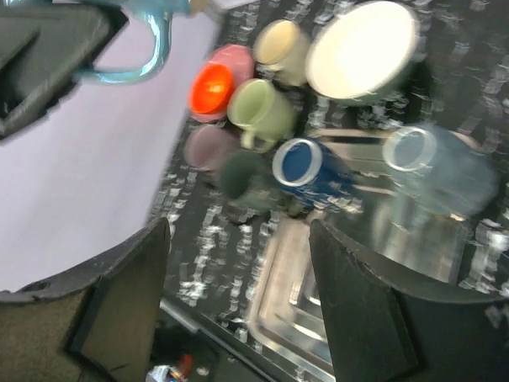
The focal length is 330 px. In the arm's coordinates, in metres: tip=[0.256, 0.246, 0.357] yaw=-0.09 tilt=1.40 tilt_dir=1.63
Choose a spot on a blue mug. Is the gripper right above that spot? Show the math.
Blue mug: at (310, 172)
Where the gripper would land: (436, 300)
Error right in the picture ≈ -0.092 m
Error up in the picture ≈ 0.163 m
Picture right, in the arm's axes = (cos(yaw), sin(yaw)) = (cos(-0.09), sin(-0.09)) = (0.996, -0.090)
Picture up, in the arm's axes = (-sin(yaw), cos(yaw)) = (0.090, 0.996)
Move = error right × picture right + error up × picture up = -0.092 × (0.996, -0.090) + 0.163 × (0.090, 0.996) = (-0.077, 0.171) m
Target = tip + move = (0.256, 0.246) + (-0.077, 0.171) = (0.179, 0.417) m
Length of the move = √((-0.077)² + 0.171²) = 0.188 m
Lined up (within 0.02 m)? 0.188 ≥ 0.02, so no
